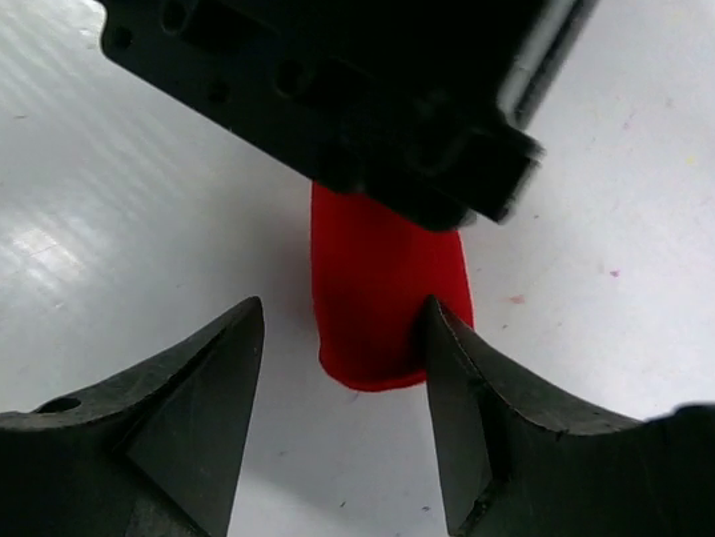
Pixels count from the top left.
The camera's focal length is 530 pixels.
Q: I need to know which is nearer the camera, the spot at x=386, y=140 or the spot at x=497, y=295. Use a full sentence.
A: In the depth comparison of the spot at x=386, y=140 and the spot at x=497, y=295, the closer one is the spot at x=386, y=140.
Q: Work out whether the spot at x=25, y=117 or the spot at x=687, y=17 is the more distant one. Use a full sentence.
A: Out of the spot at x=25, y=117 and the spot at x=687, y=17, the one further from the camera is the spot at x=687, y=17.
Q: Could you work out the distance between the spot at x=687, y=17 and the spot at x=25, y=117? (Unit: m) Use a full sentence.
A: A string stretched from the spot at x=687, y=17 to the spot at x=25, y=117 would measure 0.229 m.
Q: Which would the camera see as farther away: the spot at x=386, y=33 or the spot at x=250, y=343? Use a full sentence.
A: Of the two, the spot at x=386, y=33 and the spot at x=250, y=343, the farther is the spot at x=250, y=343.
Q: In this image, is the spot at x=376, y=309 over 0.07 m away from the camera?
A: yes
